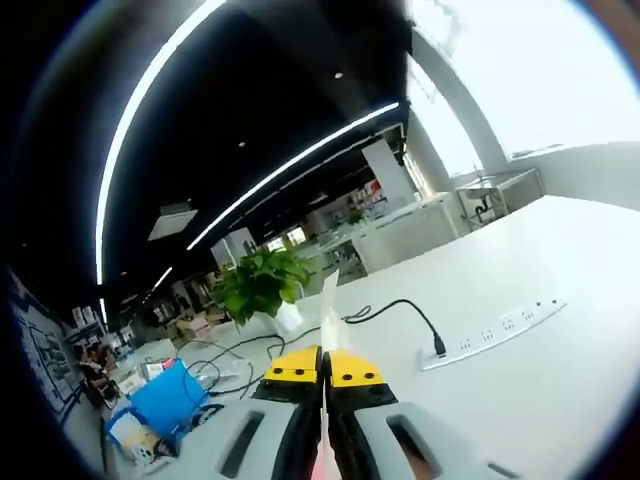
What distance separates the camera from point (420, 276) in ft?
2.054

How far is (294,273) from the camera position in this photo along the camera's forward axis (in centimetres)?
66.7

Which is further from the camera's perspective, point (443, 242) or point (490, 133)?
point (490, 133)

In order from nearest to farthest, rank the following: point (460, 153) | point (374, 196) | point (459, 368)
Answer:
point (459, 368) < point (460, 153) < point (374, 196)

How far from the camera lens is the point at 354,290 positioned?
81.5 centimetres

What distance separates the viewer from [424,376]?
0.262 meters

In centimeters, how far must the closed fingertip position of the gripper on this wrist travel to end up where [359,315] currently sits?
48.7

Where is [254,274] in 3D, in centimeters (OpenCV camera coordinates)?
(-23.3, 8.3, 59.6)

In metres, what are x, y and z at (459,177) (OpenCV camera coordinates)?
(1.912, -1.046, 2.673)

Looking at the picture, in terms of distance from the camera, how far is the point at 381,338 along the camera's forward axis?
42.7 centimetres

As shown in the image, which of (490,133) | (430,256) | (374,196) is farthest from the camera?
(374,196)

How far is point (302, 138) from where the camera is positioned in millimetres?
3194

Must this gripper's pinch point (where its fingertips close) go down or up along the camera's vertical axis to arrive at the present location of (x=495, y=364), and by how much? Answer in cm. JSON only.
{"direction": "down", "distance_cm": 11.0}

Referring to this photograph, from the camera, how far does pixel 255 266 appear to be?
0.621 m

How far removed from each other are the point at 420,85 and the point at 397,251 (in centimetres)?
276.0

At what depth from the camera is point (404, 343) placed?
0.369 m

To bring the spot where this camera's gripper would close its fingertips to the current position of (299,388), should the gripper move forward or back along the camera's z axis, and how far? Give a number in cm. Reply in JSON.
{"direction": "back", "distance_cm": 6.0}

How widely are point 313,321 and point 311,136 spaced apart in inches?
131.66

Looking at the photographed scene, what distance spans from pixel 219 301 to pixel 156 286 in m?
5.619

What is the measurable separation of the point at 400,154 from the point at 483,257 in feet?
17.520

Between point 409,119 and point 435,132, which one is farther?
point 409,119

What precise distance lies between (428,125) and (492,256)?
3.426m

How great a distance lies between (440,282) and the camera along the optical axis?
51.7 cm

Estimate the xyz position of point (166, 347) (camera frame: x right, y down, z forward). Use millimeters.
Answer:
(-2003, 1214, 1738)

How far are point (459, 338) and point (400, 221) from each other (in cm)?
67.9

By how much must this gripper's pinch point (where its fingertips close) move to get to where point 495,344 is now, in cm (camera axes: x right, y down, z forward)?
(23.8, 9.5, 10.0)
